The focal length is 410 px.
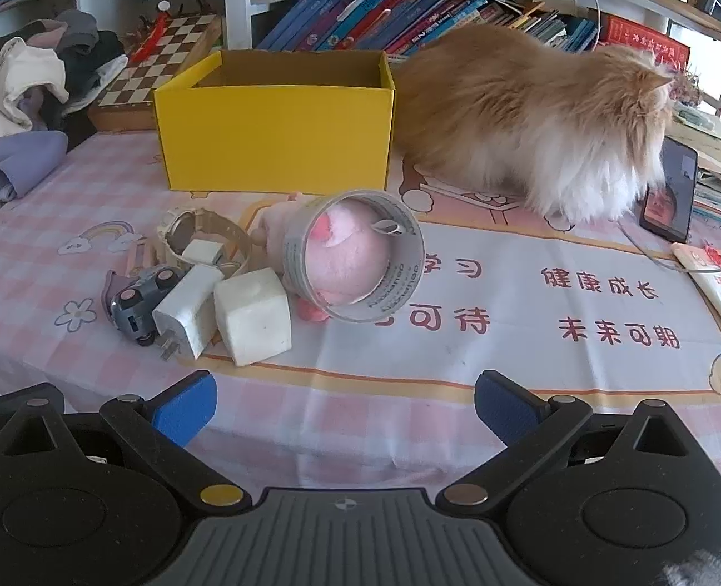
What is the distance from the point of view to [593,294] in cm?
33.4

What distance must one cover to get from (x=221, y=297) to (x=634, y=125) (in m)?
0.372

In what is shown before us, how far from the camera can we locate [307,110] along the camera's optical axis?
13.89 inches

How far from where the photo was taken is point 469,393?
256mm

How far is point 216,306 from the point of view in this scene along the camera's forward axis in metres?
0.236

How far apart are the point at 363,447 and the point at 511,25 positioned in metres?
0.703

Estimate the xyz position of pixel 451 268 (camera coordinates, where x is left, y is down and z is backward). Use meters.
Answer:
(-0.077, -0.020, -0.346)

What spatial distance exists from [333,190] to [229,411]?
0.844ft

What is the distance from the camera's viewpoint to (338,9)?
0.613 m

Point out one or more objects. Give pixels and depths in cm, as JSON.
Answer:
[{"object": "open yellow box", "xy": [277, 140], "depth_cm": 37.4}, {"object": "beige watch", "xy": [207, 227], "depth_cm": 33.9}, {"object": "pink plush toy", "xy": [346, 252], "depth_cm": 26.6}, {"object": "grey toy car", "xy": [140, 299], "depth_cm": 24.6}, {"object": "white cube", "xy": [254, 313], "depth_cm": 23.6}, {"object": "white charger", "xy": [187, 313], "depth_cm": 23.5}]

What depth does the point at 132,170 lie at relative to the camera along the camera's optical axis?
45.0 centimetres

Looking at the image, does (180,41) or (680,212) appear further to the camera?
(180,41)

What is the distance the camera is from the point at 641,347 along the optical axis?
0.291 metres

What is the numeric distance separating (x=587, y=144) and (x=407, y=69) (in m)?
0.242

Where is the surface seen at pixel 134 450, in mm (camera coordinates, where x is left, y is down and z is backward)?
(42, 30, -65)

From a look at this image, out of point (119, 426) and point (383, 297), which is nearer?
point (119, 426)

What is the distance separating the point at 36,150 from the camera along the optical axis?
0.408 meters

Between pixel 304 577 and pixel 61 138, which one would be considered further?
pixel 61 138
